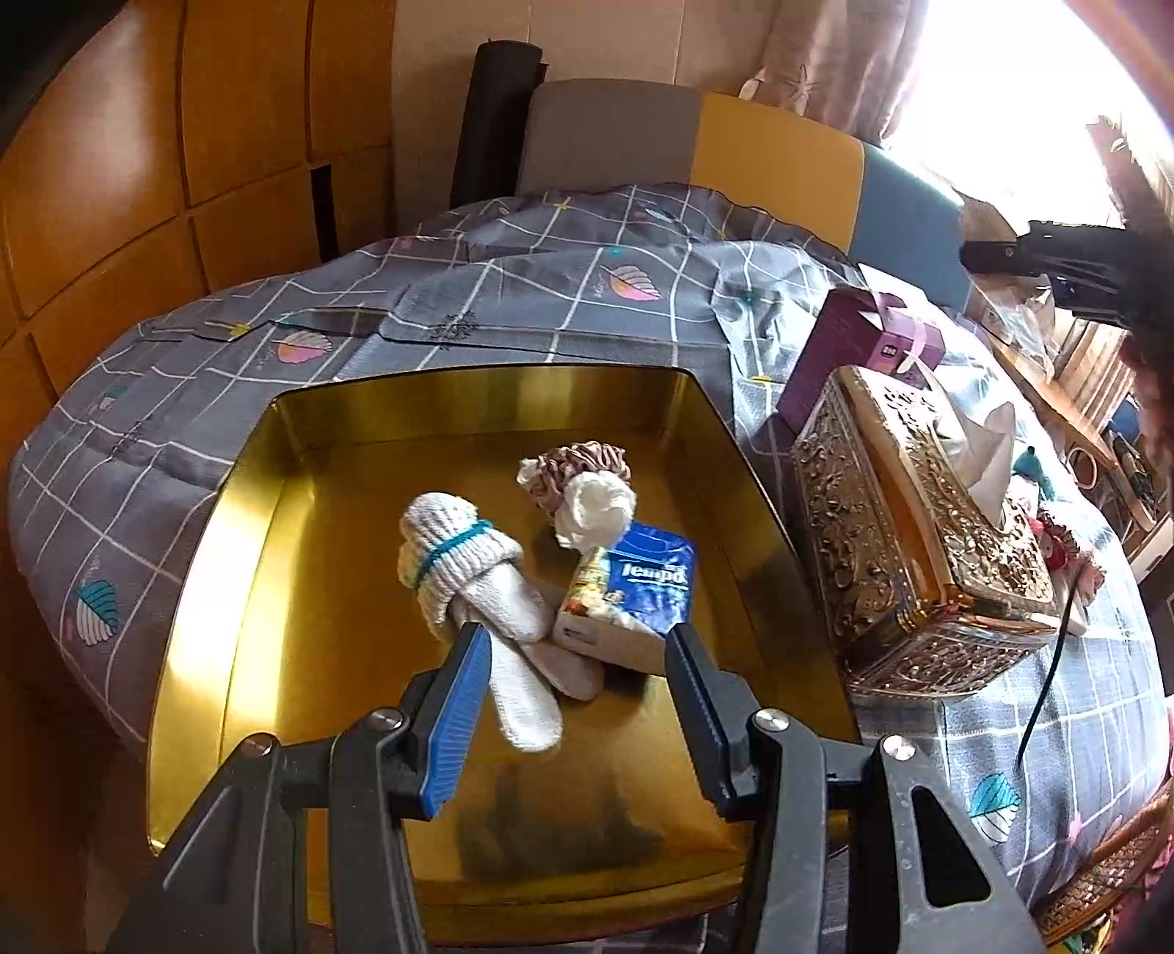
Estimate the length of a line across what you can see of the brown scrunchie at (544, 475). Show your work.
Physical size ~ 5.3 cm
Opposite edges: (529, 493), (623, 449)
Apparent size = sqrt((623 - 529)**2 + (493 - 449)**2) = 104 px
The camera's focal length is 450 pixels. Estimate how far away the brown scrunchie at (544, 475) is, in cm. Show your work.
Depth = focal length * physical size / apparent size = 450 * 5.3 / 104 = 22.9 cm
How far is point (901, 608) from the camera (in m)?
0.14
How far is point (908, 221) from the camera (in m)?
0.66
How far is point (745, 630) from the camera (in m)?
0.22
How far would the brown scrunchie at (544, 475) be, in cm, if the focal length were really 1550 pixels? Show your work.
Depth = focal length * physical size / apparent size = 1550 * 5.3 / 104 = 79.0 cm
